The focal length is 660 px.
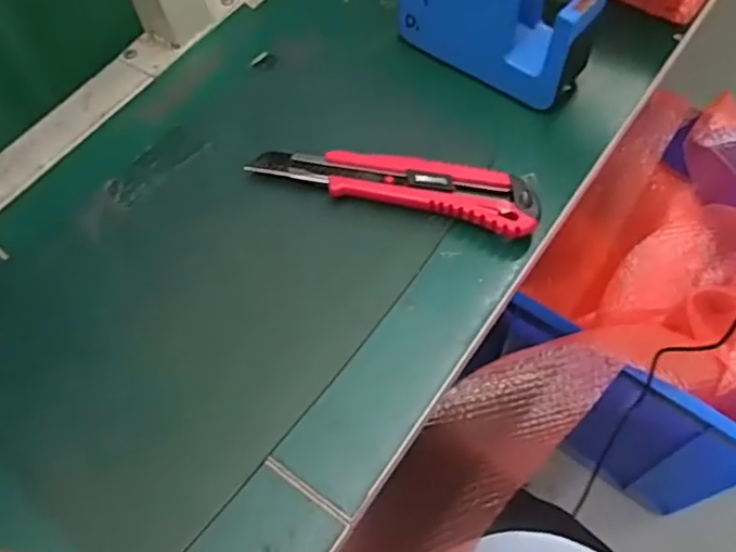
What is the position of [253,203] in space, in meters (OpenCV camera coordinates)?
(-0.073, -0.047, 0.421)

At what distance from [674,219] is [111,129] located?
0.798 m

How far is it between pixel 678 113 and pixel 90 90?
31.49 inches

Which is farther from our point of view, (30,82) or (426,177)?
(30,82)

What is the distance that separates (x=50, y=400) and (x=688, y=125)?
88.6cm

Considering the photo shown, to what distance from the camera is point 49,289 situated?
1.319 feet

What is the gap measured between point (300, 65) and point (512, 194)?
191 millimetres

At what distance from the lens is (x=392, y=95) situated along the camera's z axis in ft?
1.514

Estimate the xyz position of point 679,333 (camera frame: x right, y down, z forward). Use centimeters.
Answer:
(38.4, 7.1, 81.7)

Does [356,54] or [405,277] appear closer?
[405,277]

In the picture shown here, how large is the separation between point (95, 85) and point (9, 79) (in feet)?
1.484

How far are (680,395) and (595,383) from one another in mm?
92

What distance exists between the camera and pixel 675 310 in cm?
84.1

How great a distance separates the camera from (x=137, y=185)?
432 mm

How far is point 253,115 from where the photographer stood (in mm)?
455

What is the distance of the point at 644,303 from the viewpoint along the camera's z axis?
946mm

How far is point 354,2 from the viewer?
51.3 centimetres

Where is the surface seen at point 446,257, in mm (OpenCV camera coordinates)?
(48, -11, 402)

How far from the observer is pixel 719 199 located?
92.8 centimetres

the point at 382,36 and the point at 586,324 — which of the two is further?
the point at 586,324

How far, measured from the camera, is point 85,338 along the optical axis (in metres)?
0.391

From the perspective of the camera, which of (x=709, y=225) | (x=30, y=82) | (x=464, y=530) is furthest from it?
(x=709, y=225)

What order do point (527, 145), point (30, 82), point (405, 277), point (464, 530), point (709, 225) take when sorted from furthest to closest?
1. point (709, 225)
2. point (30, 82)
3. point (464, 530)
4. point (527, 145)
5. point (405, 277)
